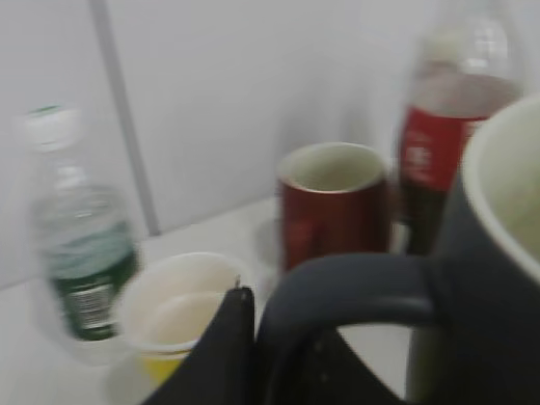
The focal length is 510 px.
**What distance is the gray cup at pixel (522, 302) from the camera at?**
About 7.7 cm

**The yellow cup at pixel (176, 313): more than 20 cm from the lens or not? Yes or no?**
Yes

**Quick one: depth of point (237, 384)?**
About 7.9 cm

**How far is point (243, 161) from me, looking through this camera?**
About 48.8 cm

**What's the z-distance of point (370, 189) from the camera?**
About 35.3 cm

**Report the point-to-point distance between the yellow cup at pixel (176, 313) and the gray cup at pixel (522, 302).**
About 25.2 cm

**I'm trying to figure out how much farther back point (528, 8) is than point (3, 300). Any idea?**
About 13.2 cm

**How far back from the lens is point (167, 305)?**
About 30.6 cm

